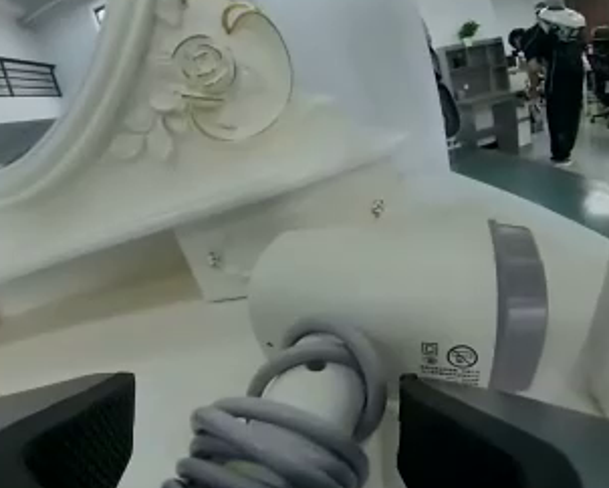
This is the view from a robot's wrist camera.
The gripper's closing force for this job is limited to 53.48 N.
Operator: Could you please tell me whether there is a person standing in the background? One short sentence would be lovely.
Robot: Yes, a person is standing in the background.
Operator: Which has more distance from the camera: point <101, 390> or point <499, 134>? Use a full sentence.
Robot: Between point <499, 134> and point <101, 390>, the object deeper in the scene is point <499, 134>.
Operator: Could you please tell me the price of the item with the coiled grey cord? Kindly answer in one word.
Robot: Unknown
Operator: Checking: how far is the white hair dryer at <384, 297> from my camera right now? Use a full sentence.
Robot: In this image, the depth of the white hair dryer at <384, 297> is roughly 86mm.
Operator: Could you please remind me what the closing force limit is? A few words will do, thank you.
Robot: It is 53.48 N.
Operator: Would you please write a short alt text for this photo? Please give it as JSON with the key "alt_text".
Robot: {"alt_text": "A white hair dryer with its grey cord wrapped around the handle, lying on a white surface between two black gripper fingers."}
